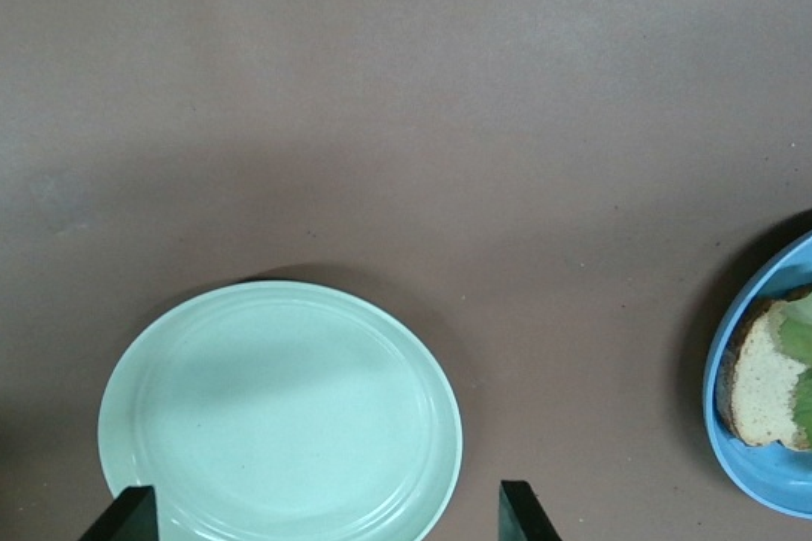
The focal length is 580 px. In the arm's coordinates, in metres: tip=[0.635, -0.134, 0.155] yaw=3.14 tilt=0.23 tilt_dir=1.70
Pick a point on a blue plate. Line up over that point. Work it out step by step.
Blue plate: pixel (775, 468)
Going straight down, the gripper lands at: (339, 309)
Offset right in the picture ~ 0.265 m
Offset up in the picture ~ -0.118 m
Picture right, in the arm's axes = (cos(yaw), sin(yaw)) = (cos(3.14), sin(3.14)) = (-1.000, 0.002)
Picture up, in the arm's axes = (-sin(yaw), cos(yaw)) = (-0.002, -1.000)
Move = offset right * picture right + offset up * picture up = 0.265 * (-1.000, 0.002) + (-0.118) * (-0.002, -1.000) = (-0.265, 0.119) m
Target = tip + move = (0.635, -0.134) + (-0.265, 0.119) = (0.370, -0.015) m
Distance to move = sqrt((-0.265)**2 + 0.119**2) = 0.290 m
Lined up to begin with (within 0.02 m)? 0.290 >= 0.02, so no
